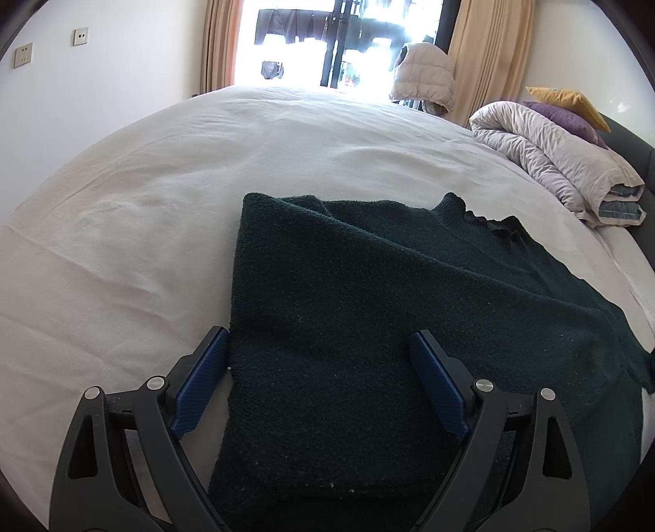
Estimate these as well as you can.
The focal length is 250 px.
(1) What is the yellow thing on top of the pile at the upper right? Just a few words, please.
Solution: a yellow pillow or cushion
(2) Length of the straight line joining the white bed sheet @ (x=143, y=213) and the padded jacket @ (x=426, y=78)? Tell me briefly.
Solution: Estimated: 268 cm.
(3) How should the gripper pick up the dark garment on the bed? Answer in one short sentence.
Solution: Pinch a folded edge of the fabric and lift it slowly so it doesn't unfold.
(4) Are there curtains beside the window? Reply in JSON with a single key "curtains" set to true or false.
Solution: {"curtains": true}
